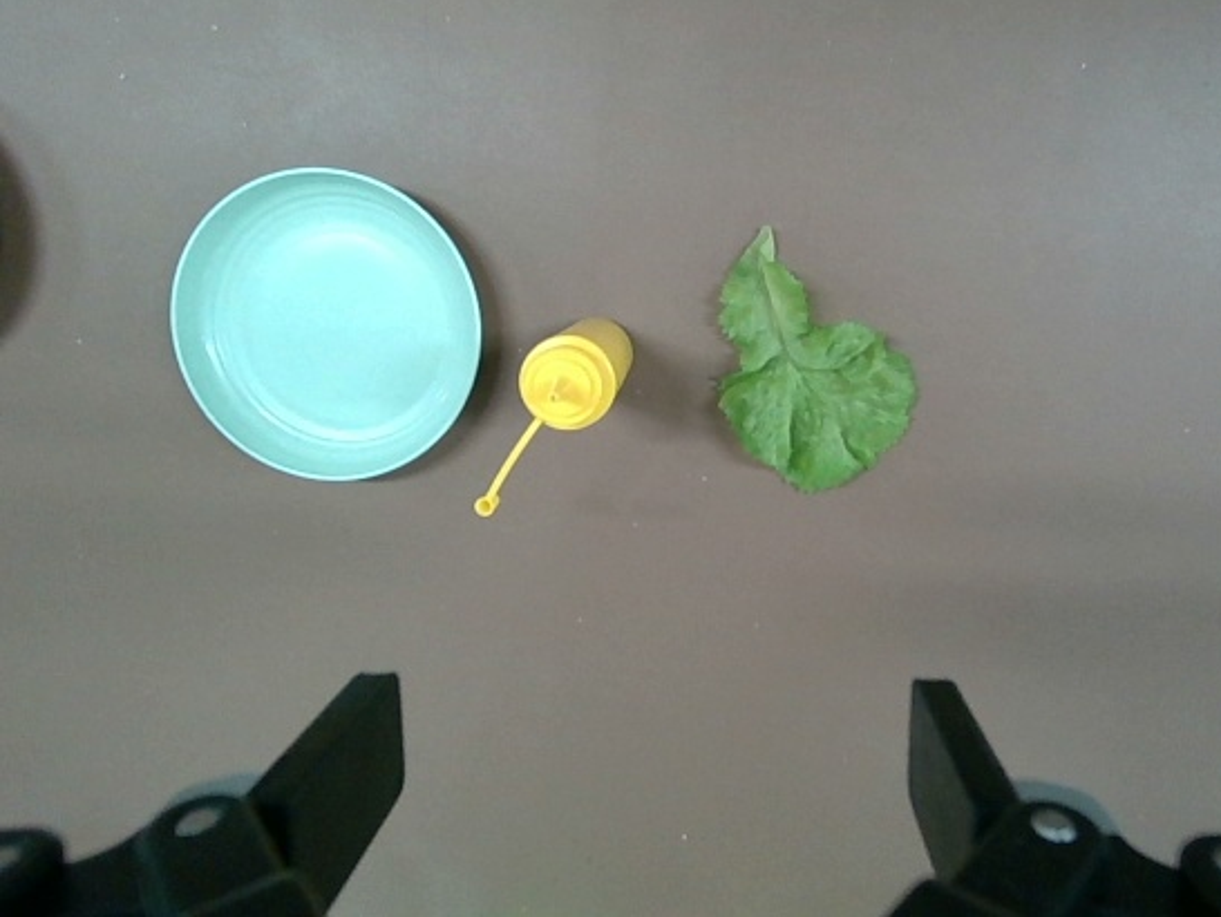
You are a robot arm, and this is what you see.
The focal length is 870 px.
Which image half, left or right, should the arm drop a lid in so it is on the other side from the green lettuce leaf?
left
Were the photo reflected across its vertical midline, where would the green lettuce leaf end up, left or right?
left
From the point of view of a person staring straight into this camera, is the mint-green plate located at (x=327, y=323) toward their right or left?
right
